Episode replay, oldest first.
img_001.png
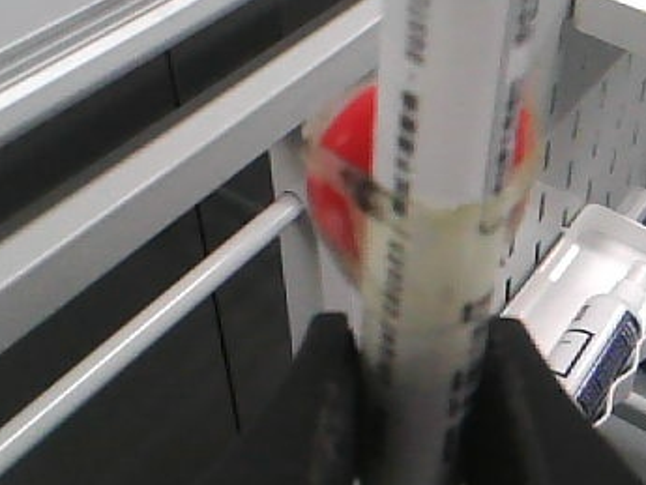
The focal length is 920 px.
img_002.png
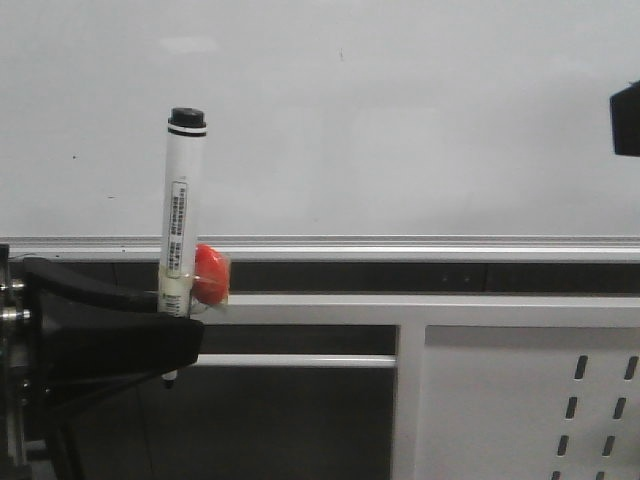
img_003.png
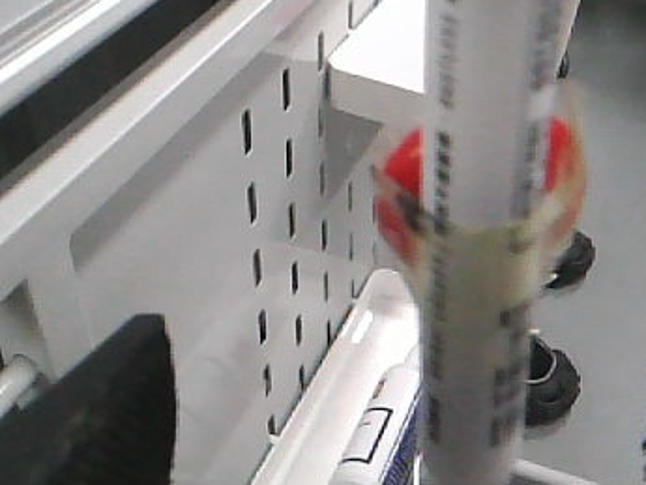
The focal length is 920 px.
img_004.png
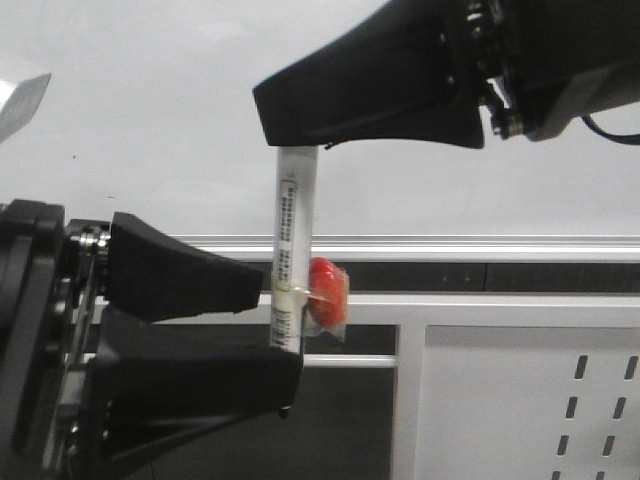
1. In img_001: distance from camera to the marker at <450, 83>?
It's 8.8 cm away.
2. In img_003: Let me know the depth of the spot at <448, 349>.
Estimated at 12.0 cm.
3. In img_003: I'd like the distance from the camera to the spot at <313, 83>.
About 47.7 cm.
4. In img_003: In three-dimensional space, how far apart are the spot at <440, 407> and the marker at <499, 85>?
Around 4.9 cm, point to point.
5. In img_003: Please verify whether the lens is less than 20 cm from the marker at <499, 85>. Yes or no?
Yes
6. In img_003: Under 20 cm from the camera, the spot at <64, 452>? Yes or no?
Yes
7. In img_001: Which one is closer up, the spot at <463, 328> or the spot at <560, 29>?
Pretty sure it's the spot at <463, 328>.
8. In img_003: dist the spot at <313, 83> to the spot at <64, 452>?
Approximately 40.4 cm.
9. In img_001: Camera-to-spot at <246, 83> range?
It's about 28.8 cm away.
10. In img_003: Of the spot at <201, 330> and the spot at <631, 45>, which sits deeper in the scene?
The spot at <631, 45> is further.
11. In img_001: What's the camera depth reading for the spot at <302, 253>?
I'd estimate 35.3 cm.
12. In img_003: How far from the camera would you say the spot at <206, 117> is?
37.9 cm, roughly.
